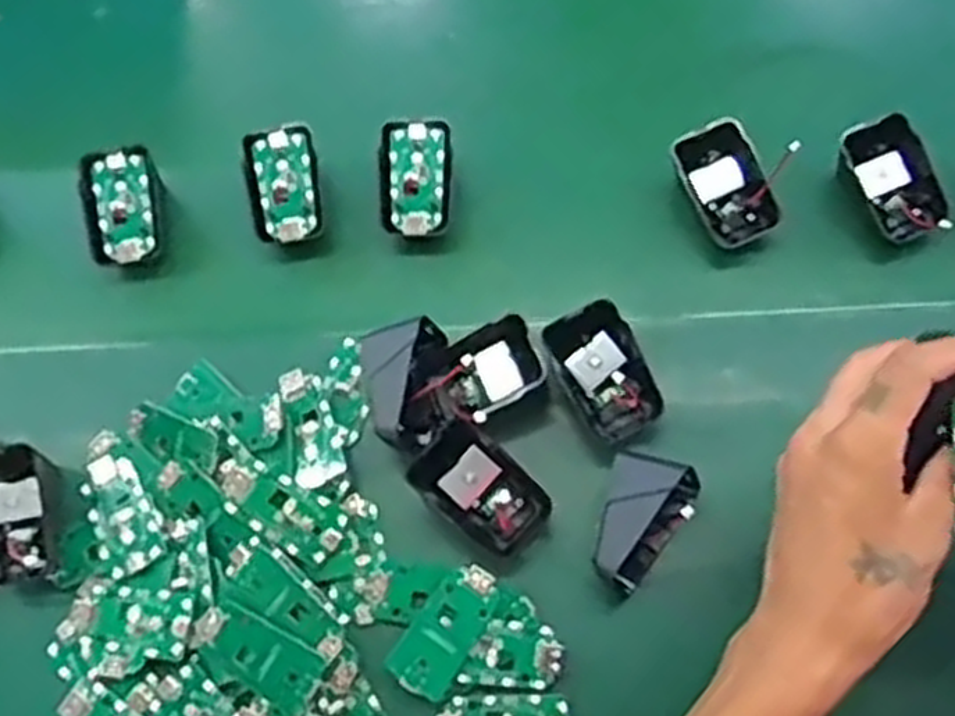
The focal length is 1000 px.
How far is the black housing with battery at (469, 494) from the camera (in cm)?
50.9
